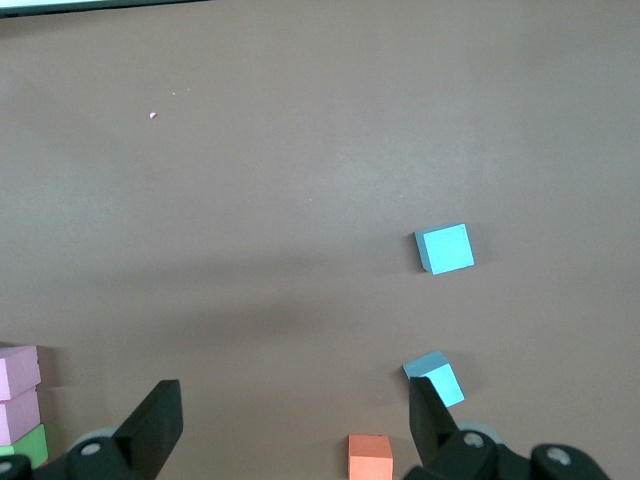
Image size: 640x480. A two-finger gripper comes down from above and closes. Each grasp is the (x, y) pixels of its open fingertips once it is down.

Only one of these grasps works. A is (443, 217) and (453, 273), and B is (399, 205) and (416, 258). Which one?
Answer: A

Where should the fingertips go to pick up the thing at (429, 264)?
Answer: [[431, 221], [450, 273]]

